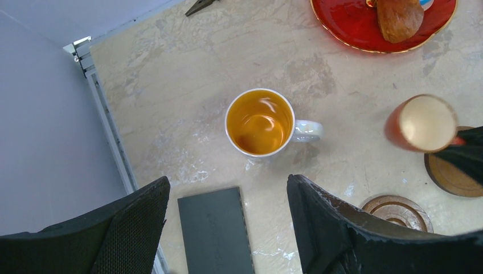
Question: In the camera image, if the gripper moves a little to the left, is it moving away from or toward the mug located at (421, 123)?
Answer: away from

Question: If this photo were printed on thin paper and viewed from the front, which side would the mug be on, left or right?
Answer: right

